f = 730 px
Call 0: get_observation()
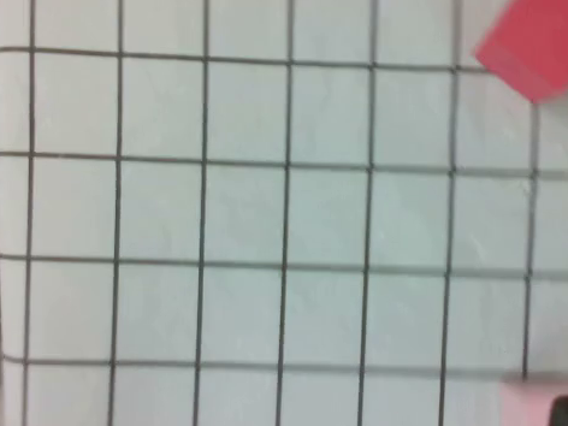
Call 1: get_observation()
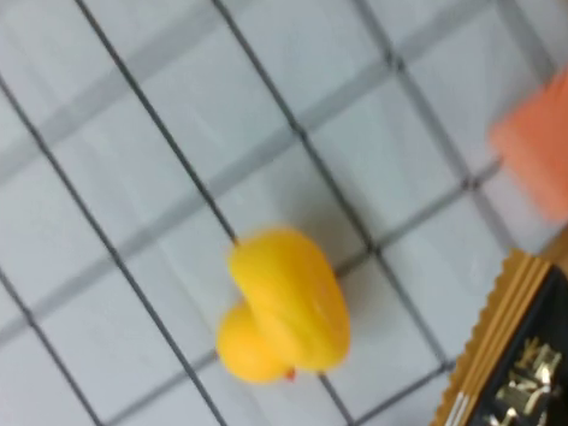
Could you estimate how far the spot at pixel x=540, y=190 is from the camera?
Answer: About 230 mm
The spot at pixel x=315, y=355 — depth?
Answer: About 228 mm
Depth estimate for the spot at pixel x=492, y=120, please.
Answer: About 258 mm
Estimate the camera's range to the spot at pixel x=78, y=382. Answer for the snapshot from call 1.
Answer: About 276 mm
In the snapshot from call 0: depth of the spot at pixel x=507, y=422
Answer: About 348 mm
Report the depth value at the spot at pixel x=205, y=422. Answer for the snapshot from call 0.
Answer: About 368 mm
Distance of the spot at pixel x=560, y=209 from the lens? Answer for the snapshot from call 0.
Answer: About 361 mm
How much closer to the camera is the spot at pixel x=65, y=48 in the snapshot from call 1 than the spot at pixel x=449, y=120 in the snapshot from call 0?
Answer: 90 mm
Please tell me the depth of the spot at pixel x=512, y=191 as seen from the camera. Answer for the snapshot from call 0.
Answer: About 361 mm
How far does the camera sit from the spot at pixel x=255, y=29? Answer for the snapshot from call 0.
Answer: About 368 mm
